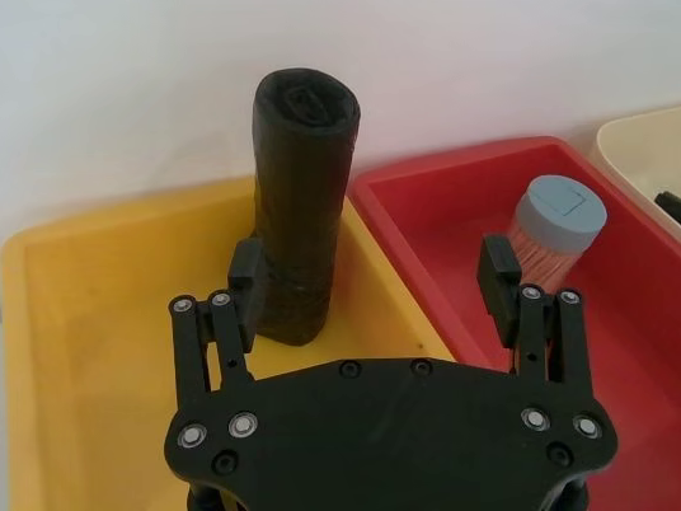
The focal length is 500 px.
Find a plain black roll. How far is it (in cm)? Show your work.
Pixel: (301, 220)
Endpoints: (256, 202), (340, 214)
Span in pixels = √((340 − 256)² + (214 − 202)²) = 85 px
Physical span ≈ 4.0 cm
Distance from the camera = focal length × physical span / span in pixels = 500 × 4.0 / 85 = 23.5 cm
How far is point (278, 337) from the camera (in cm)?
30.4
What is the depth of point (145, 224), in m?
0.275
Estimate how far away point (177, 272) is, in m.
0.308
